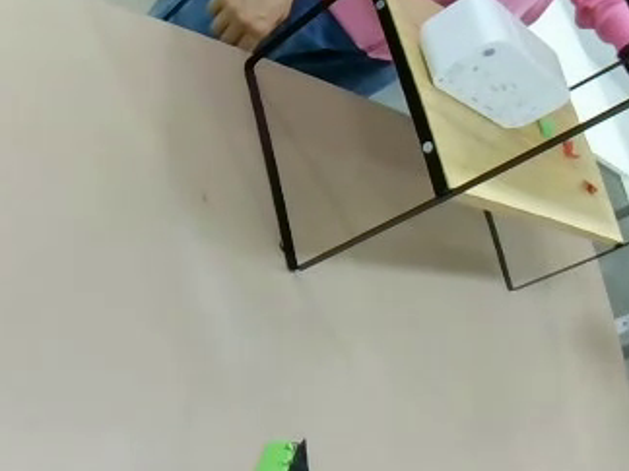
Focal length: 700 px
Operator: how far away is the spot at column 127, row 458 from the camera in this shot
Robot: Roughly 0.471 m.
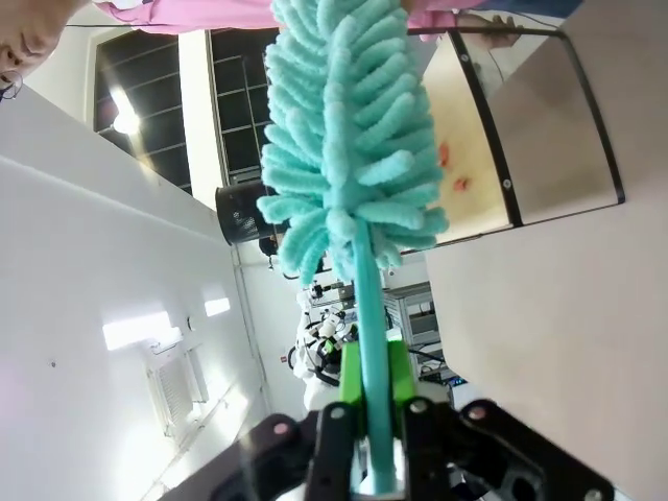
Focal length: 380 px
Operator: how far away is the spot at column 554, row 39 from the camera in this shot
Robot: Roughly 0.333 m.
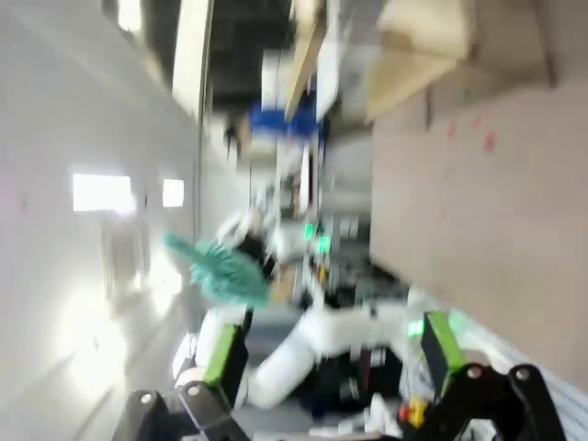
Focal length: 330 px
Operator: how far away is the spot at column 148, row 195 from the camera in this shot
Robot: Roughly 3.717 m.
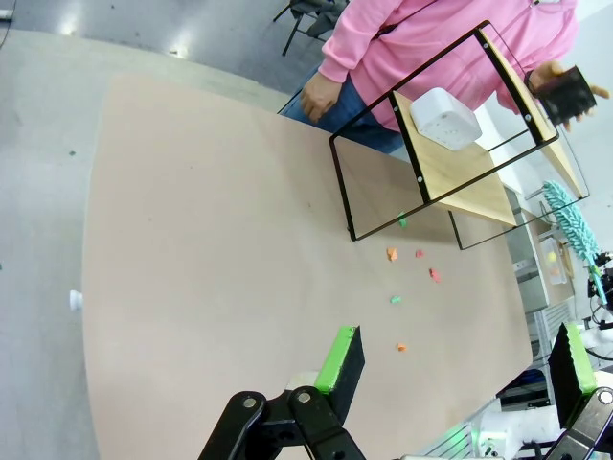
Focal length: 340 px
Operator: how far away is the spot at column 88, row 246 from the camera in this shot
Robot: Roughly 0.333 m.
